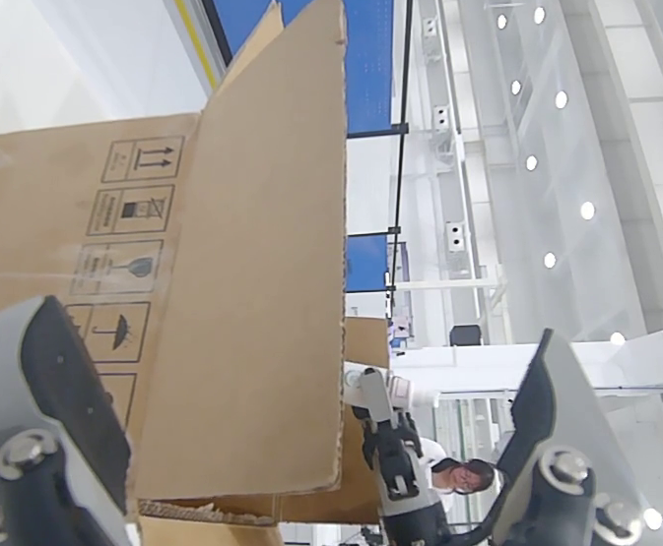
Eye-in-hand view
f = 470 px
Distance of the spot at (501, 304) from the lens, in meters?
approximately 6.460 meters
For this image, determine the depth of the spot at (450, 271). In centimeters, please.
approximately 660.6 centimeters
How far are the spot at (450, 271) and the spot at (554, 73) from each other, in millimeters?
approximately 2733 millimeters
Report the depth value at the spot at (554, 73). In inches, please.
approximately 238.9 inches
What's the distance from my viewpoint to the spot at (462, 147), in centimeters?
approximately 702.4 centimeters
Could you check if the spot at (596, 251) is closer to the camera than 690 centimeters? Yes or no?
yes
